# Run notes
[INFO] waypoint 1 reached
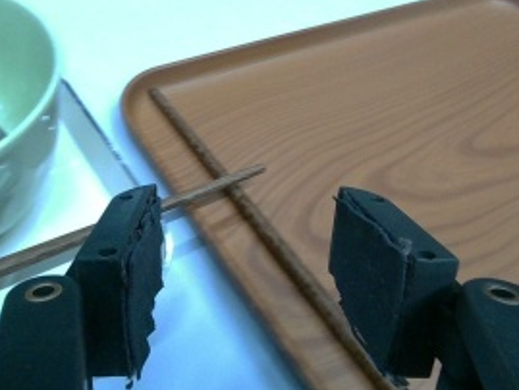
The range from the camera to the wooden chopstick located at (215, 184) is 191 millimeters.
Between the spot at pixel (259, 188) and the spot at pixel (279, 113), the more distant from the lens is the spot at pixel (279, 113).
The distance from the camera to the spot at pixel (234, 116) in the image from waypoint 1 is 233 millimeters.
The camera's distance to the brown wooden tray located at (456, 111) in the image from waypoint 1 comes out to 278 millimeters.
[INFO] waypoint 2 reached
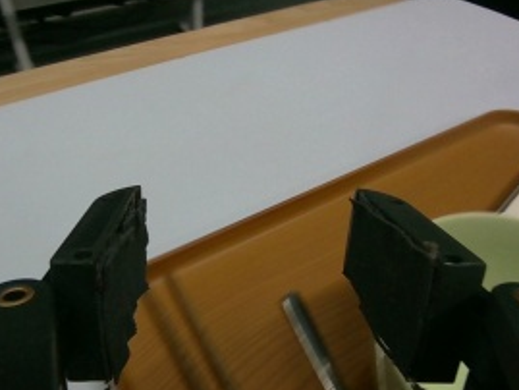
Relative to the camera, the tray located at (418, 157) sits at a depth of 330 millimeters.
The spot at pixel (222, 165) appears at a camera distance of 313 millimeters.
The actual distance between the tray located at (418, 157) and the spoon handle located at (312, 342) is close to 180 millimeters.
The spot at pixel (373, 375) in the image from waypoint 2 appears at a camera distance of 205 millimeters.
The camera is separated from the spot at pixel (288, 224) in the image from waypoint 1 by 194 millimeters.
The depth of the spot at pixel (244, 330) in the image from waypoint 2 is 214 millimeters.
